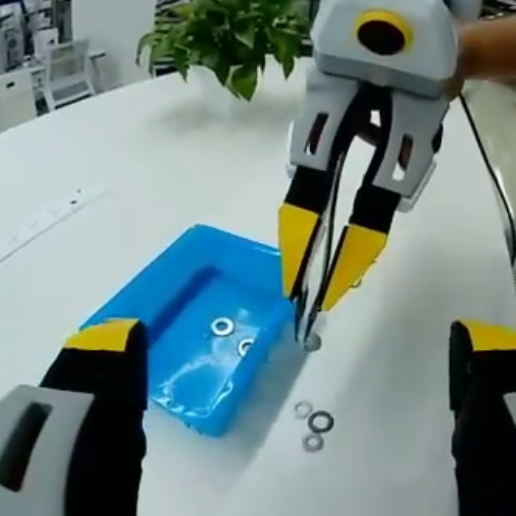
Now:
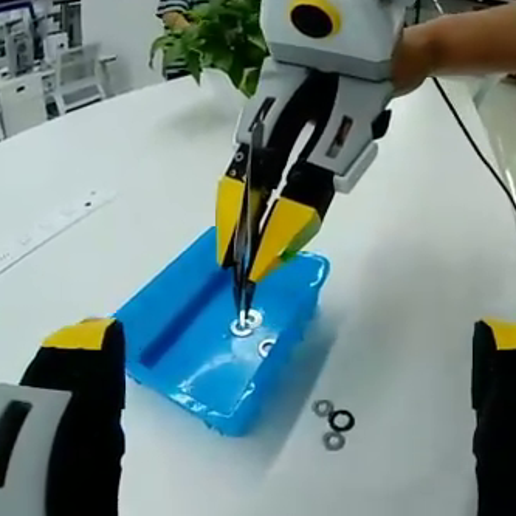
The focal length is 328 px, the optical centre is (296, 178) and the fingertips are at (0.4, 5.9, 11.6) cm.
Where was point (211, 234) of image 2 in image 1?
[195, 231]
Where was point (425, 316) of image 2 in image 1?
[405, 318]
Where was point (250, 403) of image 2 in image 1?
[227, 403]
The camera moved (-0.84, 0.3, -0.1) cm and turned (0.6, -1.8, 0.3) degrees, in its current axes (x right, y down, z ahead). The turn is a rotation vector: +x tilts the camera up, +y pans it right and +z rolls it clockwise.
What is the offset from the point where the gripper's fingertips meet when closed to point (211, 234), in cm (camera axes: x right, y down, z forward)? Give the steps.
Same point in image 1: (195, 231)
Lens distortion: small
With the camera's turn undone = (195, 231) rotated by (-0.6, 1.8, -0.3) degrees = (206, 235)
Shift in x = 206 - 211 = -5 px, too small to triangulate
Depth ≈ 30.4 cm
Right of the camera ≈ -8.2 cm
Down from the camera ≈ 5.4 cm
Offset = (right, down, depth) - fingertips = (-8.2, 5.4, 30.4) - (0.4, 5.9, 11.6) = (-8.6, -0.5, 18.8) cm
Is that point where the fingertips would close? no
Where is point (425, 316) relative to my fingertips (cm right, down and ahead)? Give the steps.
Same point in image 1: (405, 318)
Lens distortion: too large to triangulate
Depth ≈ 27.7 cm
Right of the camera ≈ 12.3 cm
Down from the camera ≈ 13.2 cm
Offset = (right, down, depth) - fingertips = (12.3, 13.2, 27.7) - (0.4, 5.9, 11.6) = (11.9, 7.3, 16.1) cm
Is that point where the fingertips would close? no
